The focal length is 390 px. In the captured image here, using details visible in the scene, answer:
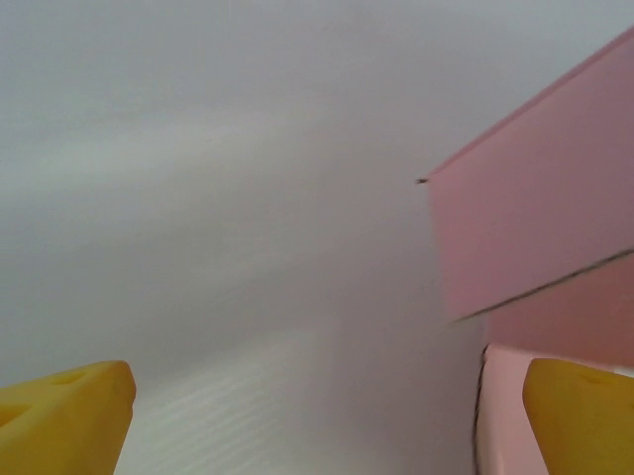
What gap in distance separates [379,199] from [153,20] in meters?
0.139

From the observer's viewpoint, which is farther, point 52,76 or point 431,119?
point 431,119

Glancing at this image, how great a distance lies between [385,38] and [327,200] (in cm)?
11.5

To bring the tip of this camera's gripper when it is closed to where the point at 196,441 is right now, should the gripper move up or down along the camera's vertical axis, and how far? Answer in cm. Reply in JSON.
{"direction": "down", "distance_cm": 4.3}

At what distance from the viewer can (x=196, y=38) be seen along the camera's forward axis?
0.614ft

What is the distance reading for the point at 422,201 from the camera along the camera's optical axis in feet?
0.699

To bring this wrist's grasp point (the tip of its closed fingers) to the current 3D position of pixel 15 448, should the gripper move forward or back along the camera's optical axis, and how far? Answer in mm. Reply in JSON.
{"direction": "back", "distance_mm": 32}

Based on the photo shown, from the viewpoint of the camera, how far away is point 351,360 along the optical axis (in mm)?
177

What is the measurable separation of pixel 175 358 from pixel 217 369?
0.017m

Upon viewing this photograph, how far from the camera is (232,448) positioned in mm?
151

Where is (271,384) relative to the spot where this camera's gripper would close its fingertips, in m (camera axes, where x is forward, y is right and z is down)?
(0.069, -0.019, 0.027)

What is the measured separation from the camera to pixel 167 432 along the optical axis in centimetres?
14.4

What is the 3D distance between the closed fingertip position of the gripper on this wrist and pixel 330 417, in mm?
86

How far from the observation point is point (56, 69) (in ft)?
0.526

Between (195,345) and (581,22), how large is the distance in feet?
1.245

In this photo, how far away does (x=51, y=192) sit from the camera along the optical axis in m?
0.149

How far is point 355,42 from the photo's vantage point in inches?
8.78

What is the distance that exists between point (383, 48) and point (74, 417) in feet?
0.759

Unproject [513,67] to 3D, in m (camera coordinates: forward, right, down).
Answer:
(0.269, 0.140, -0.119)

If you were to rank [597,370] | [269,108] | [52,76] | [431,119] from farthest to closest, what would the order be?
[431,119] → [269,108] → [52,76] → [597,370]

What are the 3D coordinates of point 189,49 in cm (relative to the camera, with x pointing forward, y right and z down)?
(18.4, -5.9, -9.0)

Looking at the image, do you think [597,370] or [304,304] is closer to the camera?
[597,370]

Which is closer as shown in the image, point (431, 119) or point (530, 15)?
point (431, 119)

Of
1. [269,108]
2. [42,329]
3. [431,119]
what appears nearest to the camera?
[42,329]

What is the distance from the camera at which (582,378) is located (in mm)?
77

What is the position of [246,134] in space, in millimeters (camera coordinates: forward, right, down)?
(184, -32, -49)
